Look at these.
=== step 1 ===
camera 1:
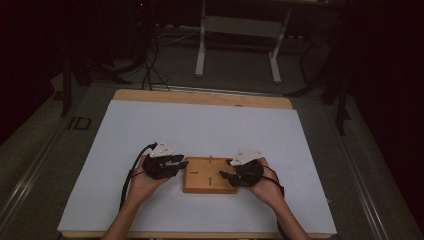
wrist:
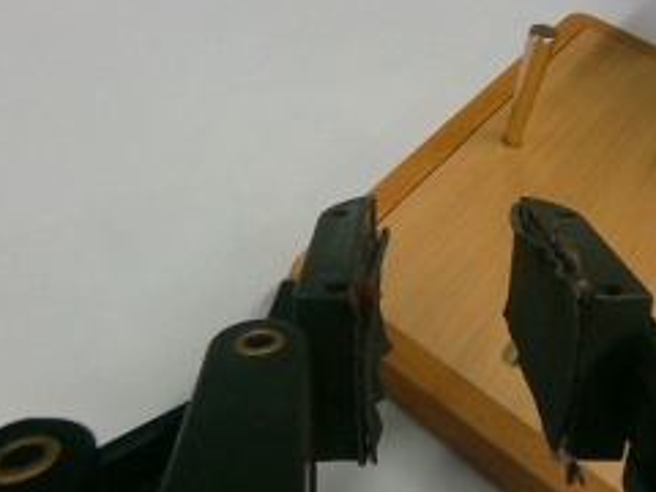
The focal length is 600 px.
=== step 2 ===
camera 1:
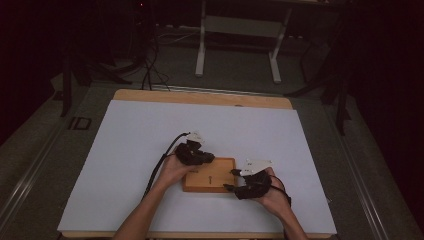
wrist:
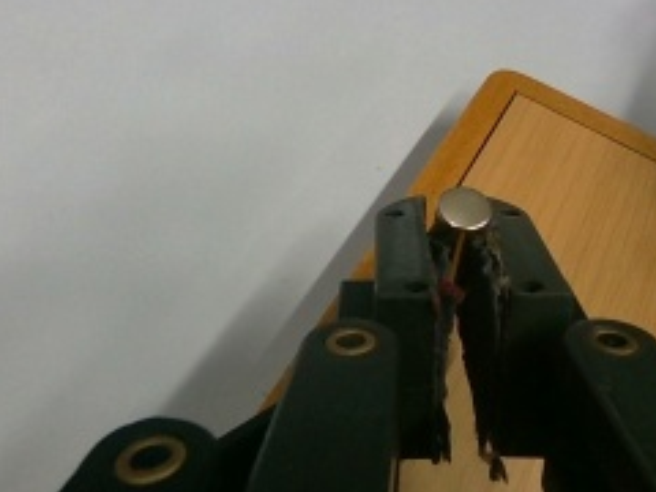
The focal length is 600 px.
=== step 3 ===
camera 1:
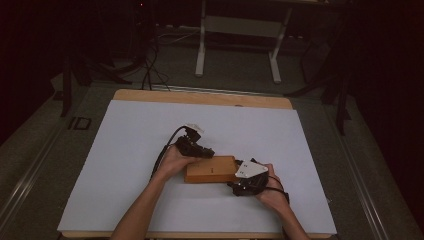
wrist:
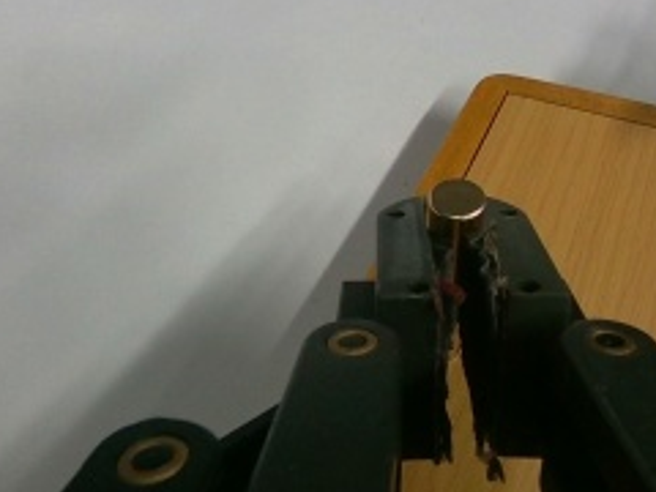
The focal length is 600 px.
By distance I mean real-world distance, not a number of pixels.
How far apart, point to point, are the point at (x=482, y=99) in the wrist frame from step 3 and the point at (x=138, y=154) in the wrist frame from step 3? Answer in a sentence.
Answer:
distance from the point at (x=482, y=99) in the wrist frame from step 3 to the point at (x=138, y=154) in the wrist frame from step 3 is roughly 8.6 cm
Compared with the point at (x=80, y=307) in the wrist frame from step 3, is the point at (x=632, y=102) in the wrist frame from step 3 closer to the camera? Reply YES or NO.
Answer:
NO
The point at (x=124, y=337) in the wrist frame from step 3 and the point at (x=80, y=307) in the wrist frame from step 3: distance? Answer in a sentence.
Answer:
The point at (x=124, y=337) in the wrist frame from step 3 and the point at (x=80, y=307) in the wrist frame from step 3 sit about 1.0 cm from each other.
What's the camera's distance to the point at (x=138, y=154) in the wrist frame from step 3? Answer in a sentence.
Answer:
The distance from the camera to the point at (x=138, y=154) in the wrist frame from step 3 is 13.8 cm.
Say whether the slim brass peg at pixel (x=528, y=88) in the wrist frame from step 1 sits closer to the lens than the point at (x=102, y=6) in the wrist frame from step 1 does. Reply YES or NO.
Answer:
YES
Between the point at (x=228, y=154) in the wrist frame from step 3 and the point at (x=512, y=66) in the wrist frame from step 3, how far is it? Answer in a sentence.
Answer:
The straight-line distance between the point at (x=512, y=66) in the wrist frame from step 3 and the point at (x=228, y=154) in the wrist frame from step 3 is 10.4 cm.
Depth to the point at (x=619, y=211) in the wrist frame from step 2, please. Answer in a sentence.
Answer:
The point at (x=619, y=211) in the wrist frame from step 2 lies at roughly 13.9 cm from the camera.
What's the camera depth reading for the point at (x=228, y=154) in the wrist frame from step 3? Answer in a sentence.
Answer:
The distance from the camera to the point at (x=228, y=154) in the wrist frame from step 3 is 14.5 cm.
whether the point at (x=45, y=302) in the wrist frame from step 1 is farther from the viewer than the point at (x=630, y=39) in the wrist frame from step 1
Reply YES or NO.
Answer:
NO
